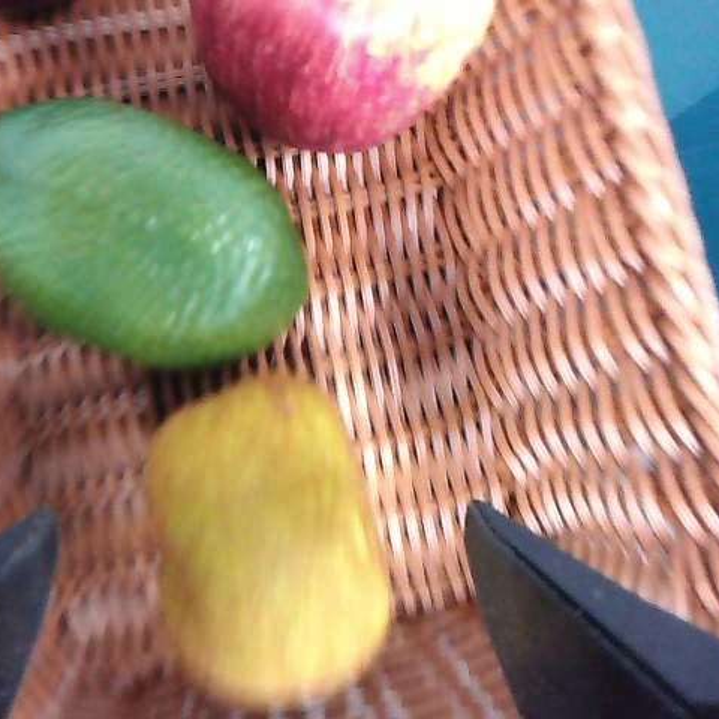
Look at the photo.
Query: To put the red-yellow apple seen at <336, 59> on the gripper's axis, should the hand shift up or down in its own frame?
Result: Up.
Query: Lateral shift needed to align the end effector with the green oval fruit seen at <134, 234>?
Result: 1.1 in left.
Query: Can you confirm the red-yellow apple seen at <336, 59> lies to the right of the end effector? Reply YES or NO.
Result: YES.
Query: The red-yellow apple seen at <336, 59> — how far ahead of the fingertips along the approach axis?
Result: 2.1 in.
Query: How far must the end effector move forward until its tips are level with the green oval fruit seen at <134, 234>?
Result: 1.5 in.
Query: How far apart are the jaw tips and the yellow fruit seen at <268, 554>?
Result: 0.8 in.
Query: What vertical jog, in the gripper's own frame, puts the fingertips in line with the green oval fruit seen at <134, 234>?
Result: 1.8 in up.
